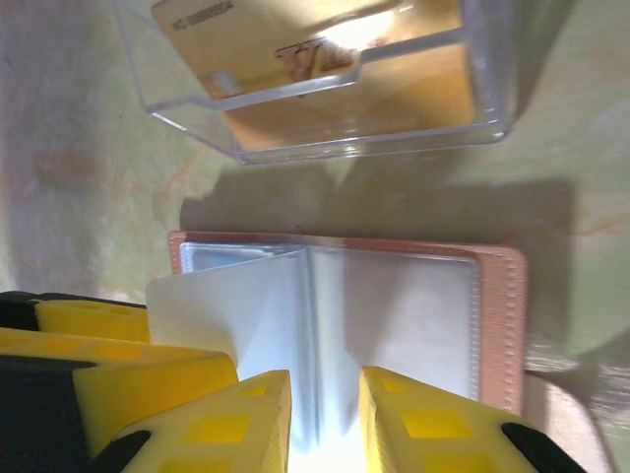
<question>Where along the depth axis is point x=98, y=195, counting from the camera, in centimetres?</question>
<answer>about 23.2 centimetres</answer>
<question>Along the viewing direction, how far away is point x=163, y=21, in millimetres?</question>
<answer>about 115 millimetres</answer>
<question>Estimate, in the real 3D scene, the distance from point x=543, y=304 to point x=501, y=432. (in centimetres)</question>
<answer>about 6.4 centimetres</answer>
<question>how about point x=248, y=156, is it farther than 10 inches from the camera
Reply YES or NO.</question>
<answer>NO</answer>
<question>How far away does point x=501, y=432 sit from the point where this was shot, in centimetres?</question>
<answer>about 6.1 centimetres</answer>
